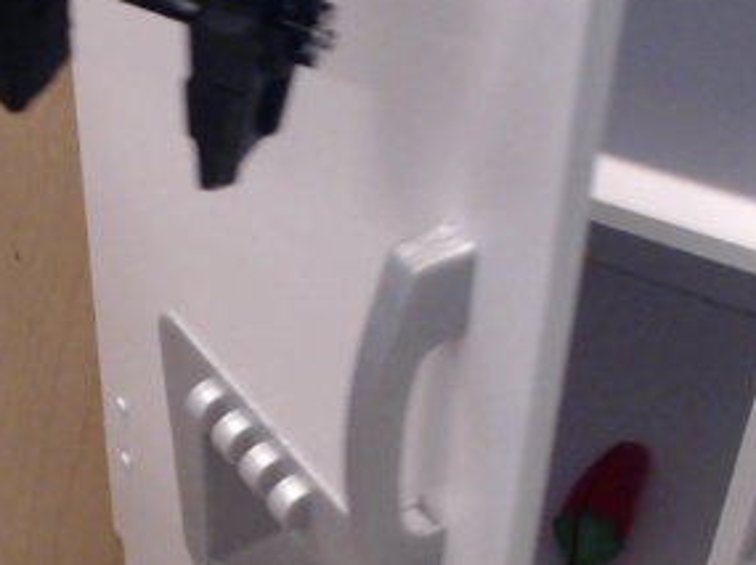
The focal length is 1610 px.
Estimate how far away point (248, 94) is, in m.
0.339
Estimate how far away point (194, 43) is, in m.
0.333
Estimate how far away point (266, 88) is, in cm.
36.7
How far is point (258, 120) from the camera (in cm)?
37.2
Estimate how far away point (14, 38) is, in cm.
37.3
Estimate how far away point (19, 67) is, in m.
0.380
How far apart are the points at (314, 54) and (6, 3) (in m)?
0.077
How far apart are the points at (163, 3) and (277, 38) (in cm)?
2.8
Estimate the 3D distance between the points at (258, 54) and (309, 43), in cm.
1.1
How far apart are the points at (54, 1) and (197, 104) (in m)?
0.059
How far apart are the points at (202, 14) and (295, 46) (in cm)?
2.0
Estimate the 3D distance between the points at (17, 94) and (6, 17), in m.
0.022
